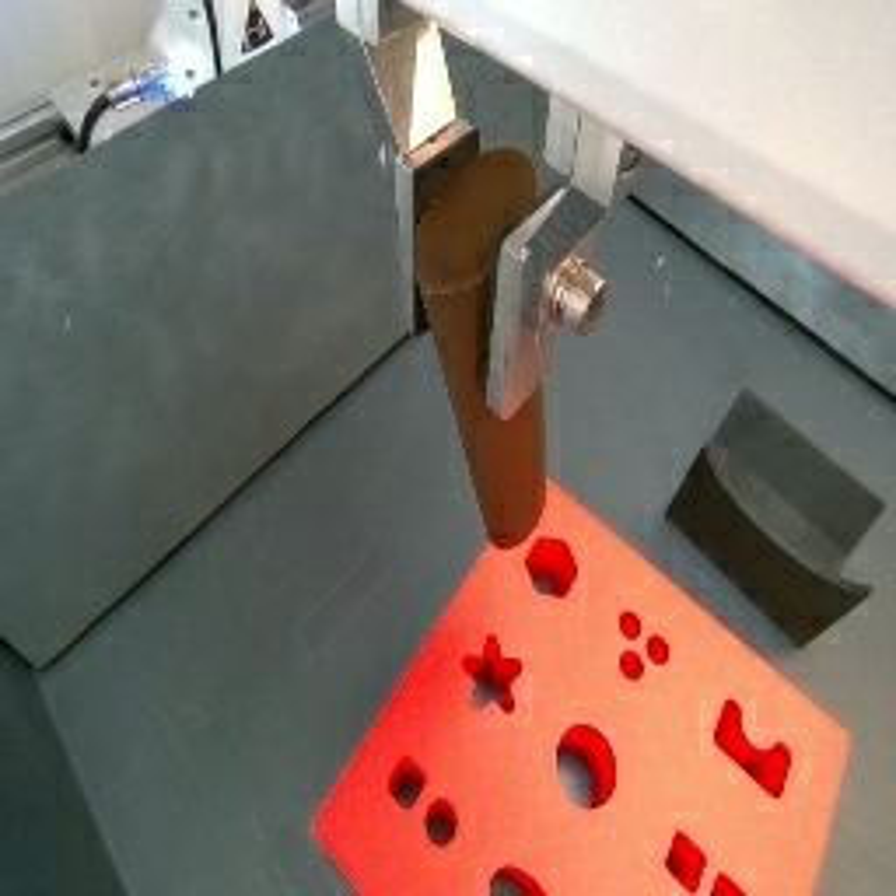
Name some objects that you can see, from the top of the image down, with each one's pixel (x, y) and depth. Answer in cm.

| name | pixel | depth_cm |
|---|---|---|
| black curved block | [778, 516] | 43.7 |
| red board with holes | [572, 722] | 32.4 |

